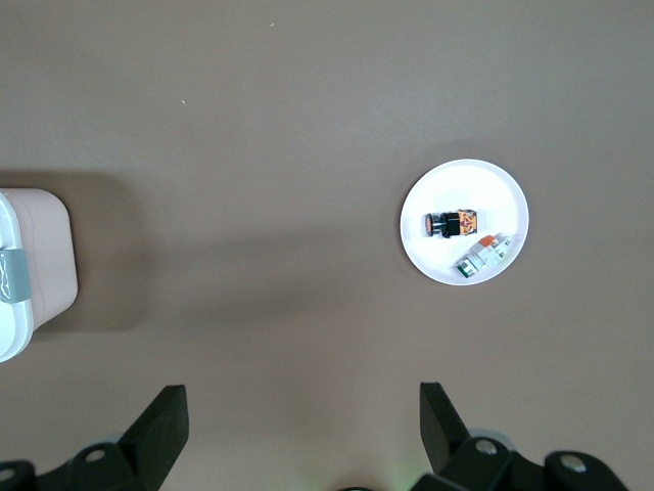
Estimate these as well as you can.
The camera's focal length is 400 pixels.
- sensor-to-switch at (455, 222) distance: 0.558 meters.
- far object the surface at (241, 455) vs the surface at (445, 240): The surface at (241, 455).
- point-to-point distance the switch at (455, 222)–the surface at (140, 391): 0.581 meters.
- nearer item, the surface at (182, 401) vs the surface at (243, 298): The surface at (182, 401).
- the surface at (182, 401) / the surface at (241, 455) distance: 0.624 meters.
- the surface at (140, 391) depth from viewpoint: 0.666 meters.
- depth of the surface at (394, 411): 0.652 meters.
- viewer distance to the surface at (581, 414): 0.638 meters.
